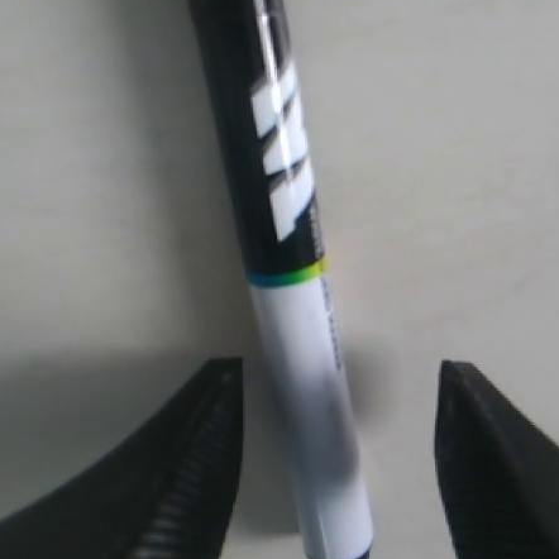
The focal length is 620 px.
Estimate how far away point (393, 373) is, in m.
0.13
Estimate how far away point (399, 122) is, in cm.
11.1
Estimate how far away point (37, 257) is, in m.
0.12
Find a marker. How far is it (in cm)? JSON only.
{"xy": [237, 3], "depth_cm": 9.5}
